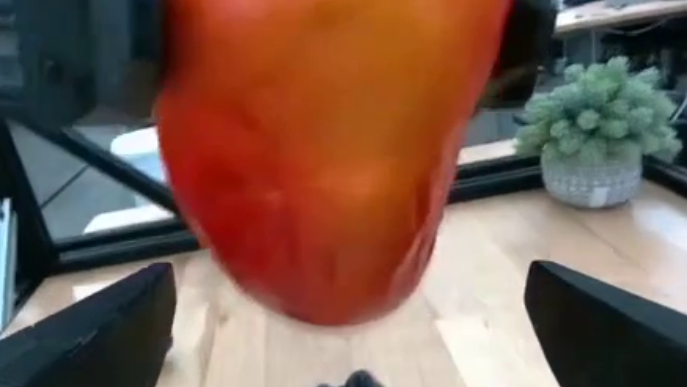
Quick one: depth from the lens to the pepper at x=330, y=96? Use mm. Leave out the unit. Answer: 78
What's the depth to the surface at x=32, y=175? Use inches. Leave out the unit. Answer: 22.2
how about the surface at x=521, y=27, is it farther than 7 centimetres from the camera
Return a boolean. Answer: true
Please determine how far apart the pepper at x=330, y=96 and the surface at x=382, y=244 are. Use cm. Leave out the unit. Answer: 2.7
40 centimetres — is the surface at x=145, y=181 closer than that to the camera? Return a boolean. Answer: false
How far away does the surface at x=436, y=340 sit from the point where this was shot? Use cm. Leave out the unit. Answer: 39.5
